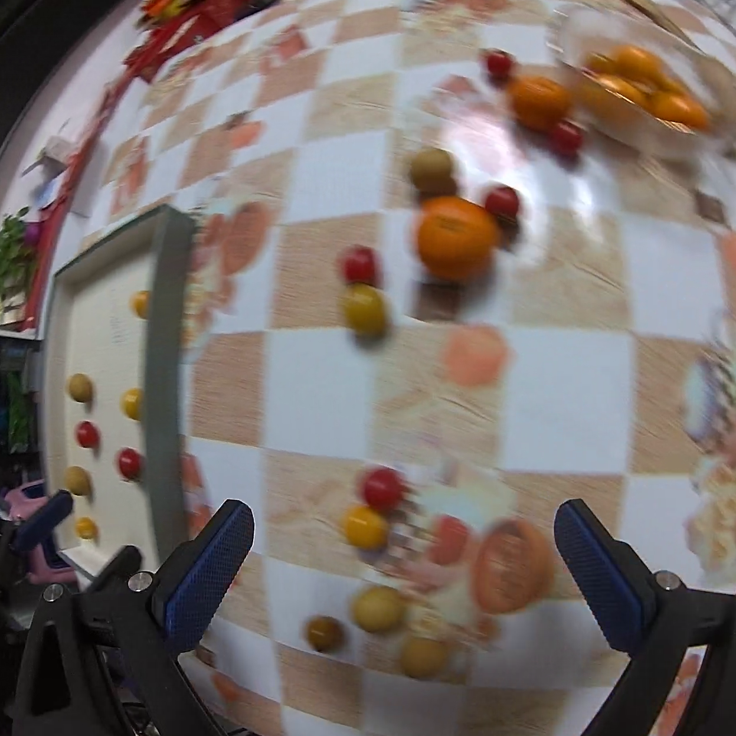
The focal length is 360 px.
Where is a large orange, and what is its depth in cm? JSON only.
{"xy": [457, 237], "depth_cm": 13.8}
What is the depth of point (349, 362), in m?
0.18
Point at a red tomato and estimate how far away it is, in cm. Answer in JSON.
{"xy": [381, 488], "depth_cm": 15.6}
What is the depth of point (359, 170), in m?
0.18
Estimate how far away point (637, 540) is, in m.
0.14
